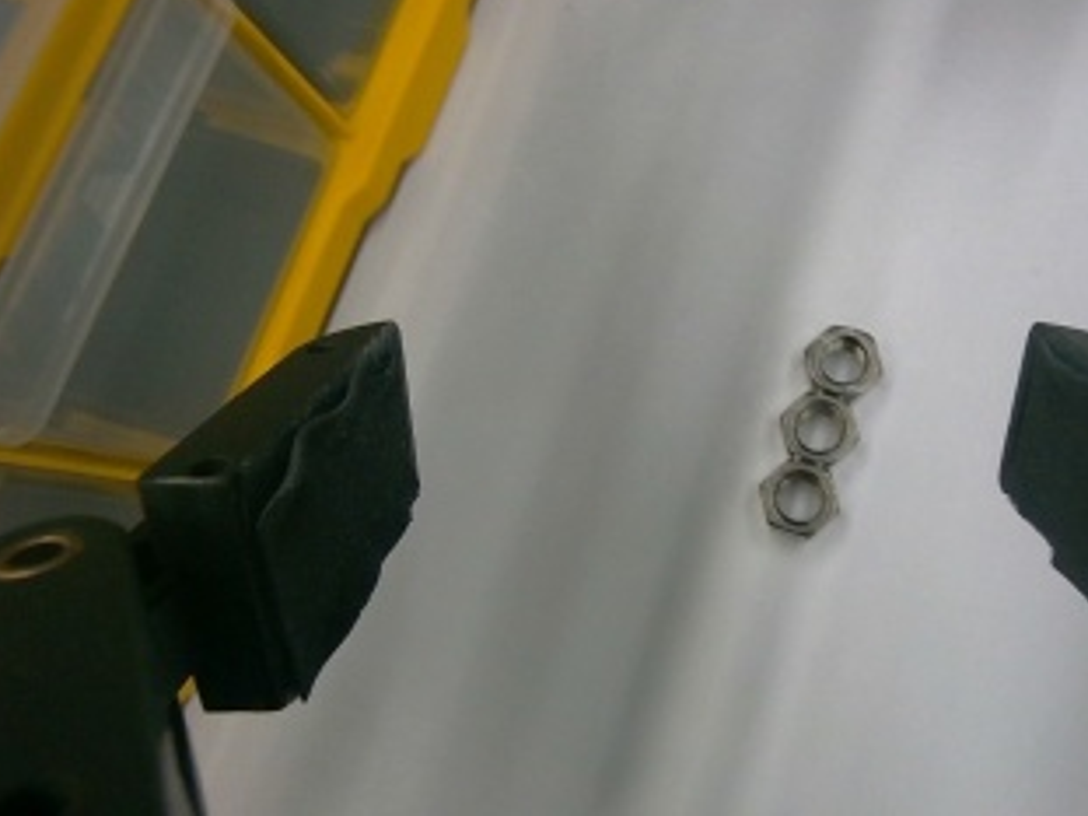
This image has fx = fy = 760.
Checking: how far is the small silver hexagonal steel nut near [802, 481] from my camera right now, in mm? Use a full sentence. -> Measured from the camera, the small silver hexagonal steel nut near [802, 481] is 225mm away.
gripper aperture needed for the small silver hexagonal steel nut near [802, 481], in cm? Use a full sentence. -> Side to side, the width of the small silver hexagonal steel nut near [802, 481] is about 2.1cm.
